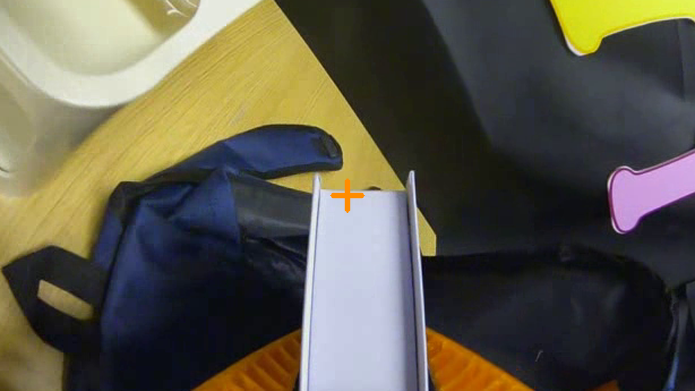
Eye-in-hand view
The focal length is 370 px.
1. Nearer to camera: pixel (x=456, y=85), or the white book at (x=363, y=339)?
The white book at (x=363, y=339).
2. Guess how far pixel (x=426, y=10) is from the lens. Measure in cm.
38.7 cm.
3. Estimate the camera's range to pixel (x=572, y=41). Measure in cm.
36.8 cm.
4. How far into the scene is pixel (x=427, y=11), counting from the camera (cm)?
38.8 cm.
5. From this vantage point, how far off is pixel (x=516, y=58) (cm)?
41.0 cm.
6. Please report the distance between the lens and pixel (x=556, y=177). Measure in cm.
54.6 cm.
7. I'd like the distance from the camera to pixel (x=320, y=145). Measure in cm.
39.5 cm.
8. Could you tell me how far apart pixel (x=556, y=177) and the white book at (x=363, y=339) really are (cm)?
57.1 cm.
